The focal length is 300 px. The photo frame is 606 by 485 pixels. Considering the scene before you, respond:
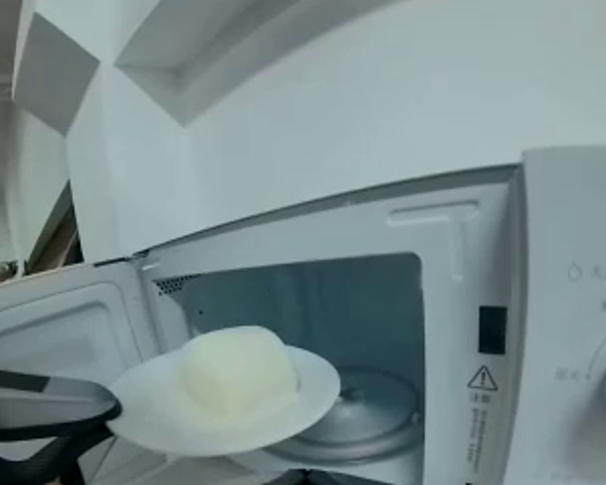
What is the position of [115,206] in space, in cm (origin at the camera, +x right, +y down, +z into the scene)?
(-38.2, -8.8, 58.7)

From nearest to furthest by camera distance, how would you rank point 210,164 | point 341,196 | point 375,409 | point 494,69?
point 341,196 → point 375,409 → point 494,69 → point 210,164

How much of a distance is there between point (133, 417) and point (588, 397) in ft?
0.662

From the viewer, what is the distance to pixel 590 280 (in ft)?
0.220

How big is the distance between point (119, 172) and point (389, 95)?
53.2cm

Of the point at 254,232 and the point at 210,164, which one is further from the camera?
the point at 210,164

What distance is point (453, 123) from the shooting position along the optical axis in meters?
0.369

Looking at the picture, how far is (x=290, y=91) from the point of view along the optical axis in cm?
52.3

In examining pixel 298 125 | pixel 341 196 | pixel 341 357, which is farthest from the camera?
pixel 298 125

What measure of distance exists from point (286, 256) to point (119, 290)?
0.207m

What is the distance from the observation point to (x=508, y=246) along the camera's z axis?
10.8 centimetres

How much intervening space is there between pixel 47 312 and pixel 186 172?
0.541 meters

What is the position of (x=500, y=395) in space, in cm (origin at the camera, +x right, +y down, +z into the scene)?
(9.1, 6.6, 11.0)

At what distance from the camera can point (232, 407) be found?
0.148 meters

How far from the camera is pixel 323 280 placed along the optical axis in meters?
0.474

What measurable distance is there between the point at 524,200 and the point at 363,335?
381 mm

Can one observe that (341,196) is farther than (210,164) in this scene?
No

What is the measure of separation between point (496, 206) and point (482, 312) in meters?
0.045

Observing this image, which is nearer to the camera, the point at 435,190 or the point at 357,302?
the point at 435,190

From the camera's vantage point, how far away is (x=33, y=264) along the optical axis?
8.048 ft

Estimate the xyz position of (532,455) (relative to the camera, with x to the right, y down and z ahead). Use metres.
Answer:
(0.085, 0.073, 0.075)

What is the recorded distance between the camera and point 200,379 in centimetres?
15.6

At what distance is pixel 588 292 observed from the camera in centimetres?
6.7
